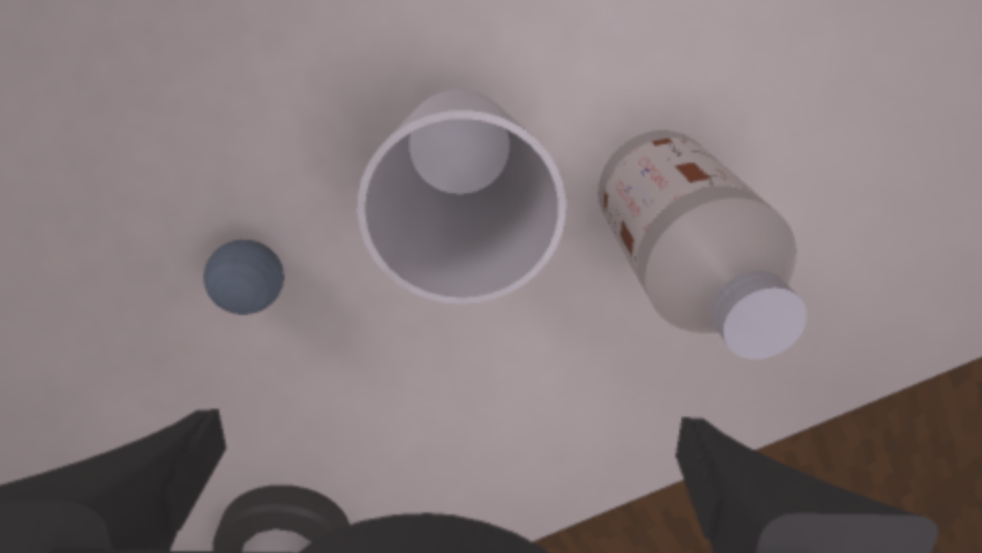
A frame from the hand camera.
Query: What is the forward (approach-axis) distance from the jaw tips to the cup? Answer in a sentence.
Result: The forward distance from the fingertips along the gripper's pointing direction to the cup is 19.6 cm.
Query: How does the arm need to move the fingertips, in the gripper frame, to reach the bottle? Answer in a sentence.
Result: To touch the bottle, the robot must shift its gripper 9.0 cm right, 0.5 cm up and 10.5 cm forward.
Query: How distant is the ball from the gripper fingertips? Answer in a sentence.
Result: The distance from the fingertips to the ball is 20.6 cm.
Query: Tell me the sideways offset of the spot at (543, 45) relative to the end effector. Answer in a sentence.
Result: With respect to the gripper tips, the lateral displacement of the spot at (543, 45) is 3.3 cm right.
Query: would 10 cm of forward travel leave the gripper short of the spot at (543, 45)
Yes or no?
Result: Yes
